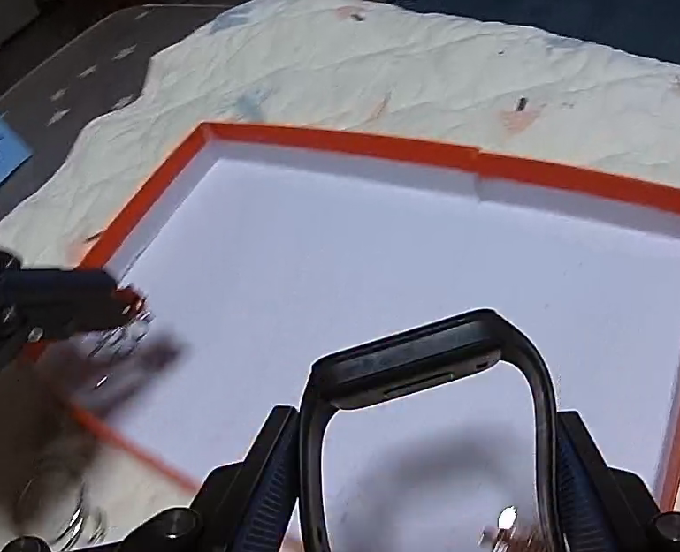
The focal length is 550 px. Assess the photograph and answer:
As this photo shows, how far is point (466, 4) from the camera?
3.700ft

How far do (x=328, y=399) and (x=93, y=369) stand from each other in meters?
0.199

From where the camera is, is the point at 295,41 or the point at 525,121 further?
the point at 295,41

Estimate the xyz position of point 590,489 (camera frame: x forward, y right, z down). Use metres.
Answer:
(0.079, 0.041, 0.036)

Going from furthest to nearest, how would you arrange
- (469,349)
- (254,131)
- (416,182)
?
(254,131) > (416,182) > (469,349)

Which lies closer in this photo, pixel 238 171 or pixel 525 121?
pixel 525 121

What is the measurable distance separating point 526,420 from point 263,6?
1.402 ft

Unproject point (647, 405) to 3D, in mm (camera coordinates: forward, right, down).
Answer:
(177, 114, 50)

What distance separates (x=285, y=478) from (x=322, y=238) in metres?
0.187

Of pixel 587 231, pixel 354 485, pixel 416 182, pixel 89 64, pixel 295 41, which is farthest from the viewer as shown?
pixel 89 64

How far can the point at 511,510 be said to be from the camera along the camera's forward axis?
0.561 feet

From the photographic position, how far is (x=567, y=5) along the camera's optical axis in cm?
104.1

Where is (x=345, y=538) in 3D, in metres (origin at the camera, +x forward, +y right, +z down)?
(0.182, -0.001, 0.095)

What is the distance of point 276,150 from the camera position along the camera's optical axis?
12.56 inches

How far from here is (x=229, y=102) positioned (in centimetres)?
38.9

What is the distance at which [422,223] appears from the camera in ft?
0.874

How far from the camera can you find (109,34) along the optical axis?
642 mm

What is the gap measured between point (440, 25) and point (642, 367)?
31.4 centimetres

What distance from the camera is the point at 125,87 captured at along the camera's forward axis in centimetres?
49.8

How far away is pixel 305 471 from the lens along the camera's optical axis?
11.0 centimetres

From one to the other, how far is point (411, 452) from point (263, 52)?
13.52 inches

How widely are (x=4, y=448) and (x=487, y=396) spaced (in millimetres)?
256

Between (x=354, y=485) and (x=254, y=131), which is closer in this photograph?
(x=354, y=485)
